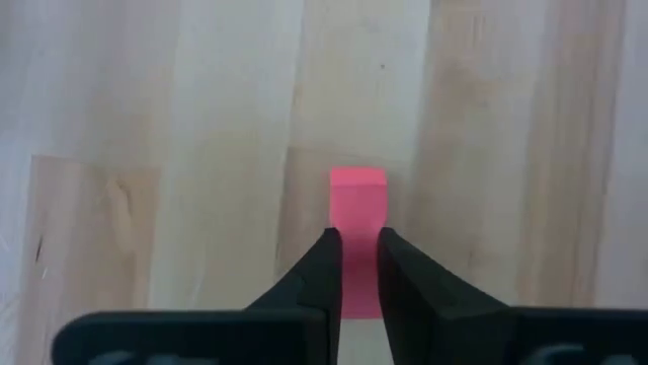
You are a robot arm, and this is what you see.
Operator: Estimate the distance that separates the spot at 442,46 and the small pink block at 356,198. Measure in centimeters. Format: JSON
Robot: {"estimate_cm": 6.9}
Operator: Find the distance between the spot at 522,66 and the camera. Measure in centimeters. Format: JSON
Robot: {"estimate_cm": 12.7}
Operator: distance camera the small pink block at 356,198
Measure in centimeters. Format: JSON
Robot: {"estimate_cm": 10.7}
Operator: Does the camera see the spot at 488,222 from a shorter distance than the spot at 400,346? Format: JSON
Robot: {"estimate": false}
